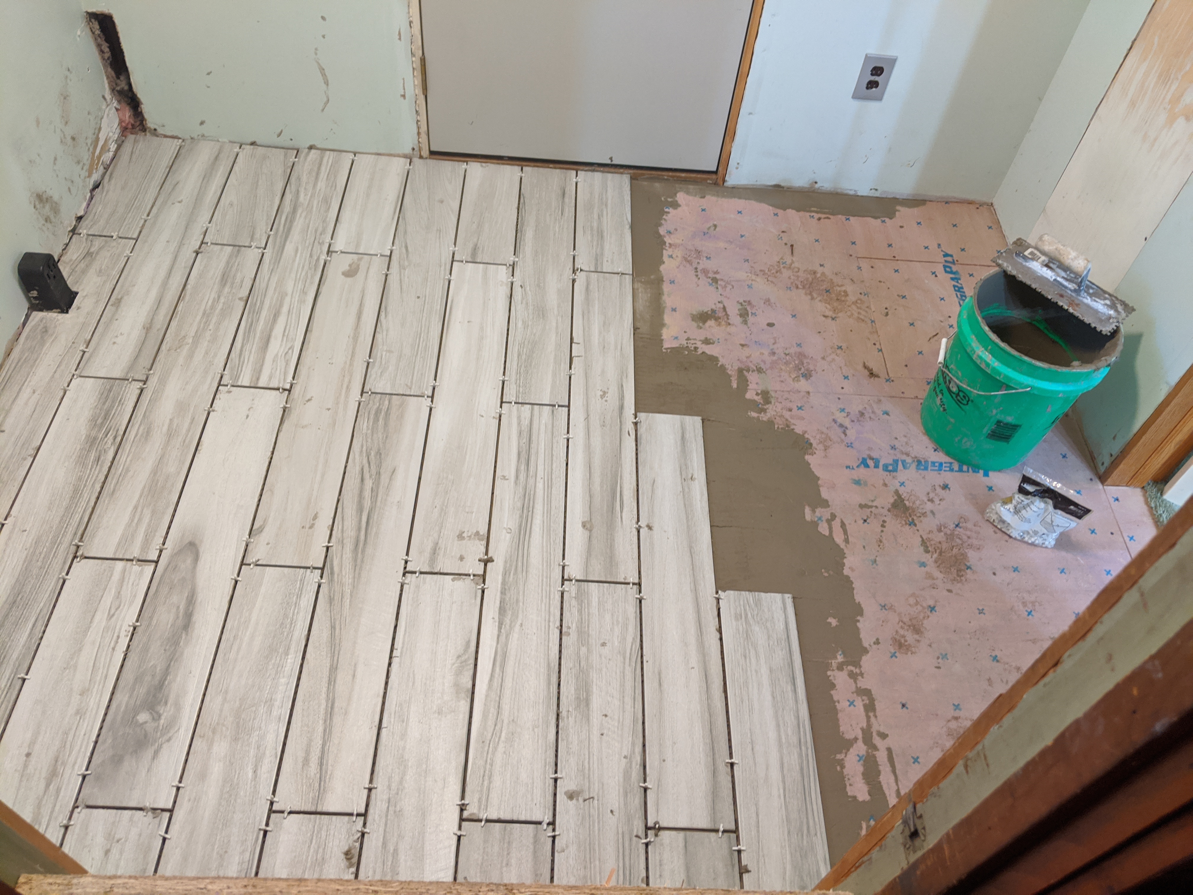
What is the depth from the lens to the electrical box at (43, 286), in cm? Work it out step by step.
Opposite edges: (25, 252), (65, 312)
True span across the view ≈ 16.5 cm
Span in pixels = sqrt((65 - 25)^2 + (312 - 252)^2) = 72 px
Focal length ≈ 930 px
Distance = focal length * true span / span in pixels = 930 * 16.5 / 72 = 213.1 cm
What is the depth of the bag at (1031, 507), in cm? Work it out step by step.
Opposite edges: (1062, 484), (1011, 536)
True span across the view ≈ 15.8 cm
Span in pixels = sqrt((1062 - 1011)^2 + (536 - 484)^2) = 73 px
Distance = focal length * true span / span in pixels = 930 * 15.8 / 73 = 201.3 cm
